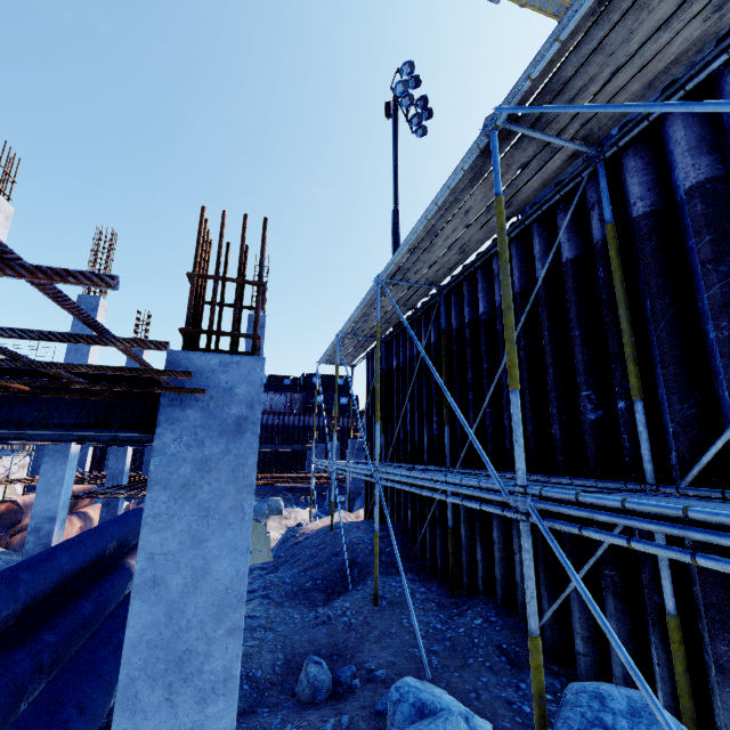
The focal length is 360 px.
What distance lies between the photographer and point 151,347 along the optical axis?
3.64ft

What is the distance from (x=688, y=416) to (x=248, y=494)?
396 cm

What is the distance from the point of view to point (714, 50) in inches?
131

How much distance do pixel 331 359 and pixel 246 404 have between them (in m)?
12.4

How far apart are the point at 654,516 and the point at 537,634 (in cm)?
145

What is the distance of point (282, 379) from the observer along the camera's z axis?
44312mm

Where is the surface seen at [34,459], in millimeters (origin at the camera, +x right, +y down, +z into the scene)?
(-16341, 4657, 18062)

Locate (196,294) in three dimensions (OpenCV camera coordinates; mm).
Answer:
(-1223, -510, 2652)

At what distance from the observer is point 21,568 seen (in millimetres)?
4770

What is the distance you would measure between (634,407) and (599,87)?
329 centimetres

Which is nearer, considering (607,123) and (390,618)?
(607,123)

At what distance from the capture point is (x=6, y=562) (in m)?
11.6

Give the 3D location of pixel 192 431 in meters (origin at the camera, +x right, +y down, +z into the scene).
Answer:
(-1.07, 0.41, 2.25)

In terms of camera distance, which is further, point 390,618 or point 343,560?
point 343,560

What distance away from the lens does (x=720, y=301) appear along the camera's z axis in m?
3.24

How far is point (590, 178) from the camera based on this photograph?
469 cm

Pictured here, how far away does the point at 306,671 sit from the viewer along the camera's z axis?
4492 mm

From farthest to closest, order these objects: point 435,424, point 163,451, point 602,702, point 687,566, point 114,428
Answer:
point 435,424 > point 687,566 > point 602,702 > point 114,428 > point 163,451

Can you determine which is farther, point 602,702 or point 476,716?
point 476,716

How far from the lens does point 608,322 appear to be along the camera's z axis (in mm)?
4273

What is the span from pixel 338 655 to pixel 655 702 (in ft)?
14.4

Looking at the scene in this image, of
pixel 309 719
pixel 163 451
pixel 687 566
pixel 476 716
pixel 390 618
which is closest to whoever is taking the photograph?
pixel 163 451

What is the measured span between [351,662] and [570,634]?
2.86m
